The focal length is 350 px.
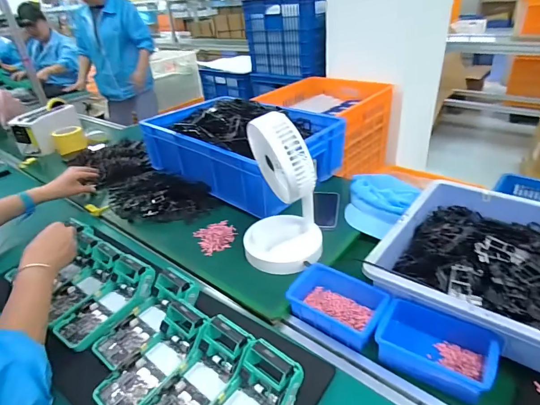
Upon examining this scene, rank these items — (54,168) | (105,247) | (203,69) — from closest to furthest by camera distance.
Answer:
(105,247) < (54,168) < (203,69)

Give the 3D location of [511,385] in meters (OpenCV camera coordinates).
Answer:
(0.323, 0.244, 0.468)

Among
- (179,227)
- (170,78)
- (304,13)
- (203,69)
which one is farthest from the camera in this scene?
(170,78)

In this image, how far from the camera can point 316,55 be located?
166.4 centimetres

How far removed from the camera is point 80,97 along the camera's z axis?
2.03m

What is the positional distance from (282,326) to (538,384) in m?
0.36

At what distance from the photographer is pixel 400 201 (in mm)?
778

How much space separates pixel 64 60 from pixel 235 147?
6.770ft

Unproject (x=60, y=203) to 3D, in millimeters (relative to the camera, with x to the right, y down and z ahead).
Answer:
(-556, 3, 928)

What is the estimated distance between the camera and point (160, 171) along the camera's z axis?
1001 millimetres

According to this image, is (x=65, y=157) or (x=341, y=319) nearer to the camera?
(x=341, y=319)

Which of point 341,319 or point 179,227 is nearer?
point 341,319

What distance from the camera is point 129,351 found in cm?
54.0

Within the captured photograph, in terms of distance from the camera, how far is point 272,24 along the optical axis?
1.69 meters

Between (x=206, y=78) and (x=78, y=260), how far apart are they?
1674 mm

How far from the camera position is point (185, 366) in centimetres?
50.0

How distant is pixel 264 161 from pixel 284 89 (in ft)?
3.49

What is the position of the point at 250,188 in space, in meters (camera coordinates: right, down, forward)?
(-0.044, -0.030, 0.782)

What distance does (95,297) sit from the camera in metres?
0.63

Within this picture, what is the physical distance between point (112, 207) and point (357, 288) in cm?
65.4

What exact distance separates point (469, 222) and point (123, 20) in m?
2.02

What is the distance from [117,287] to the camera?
2.123ft
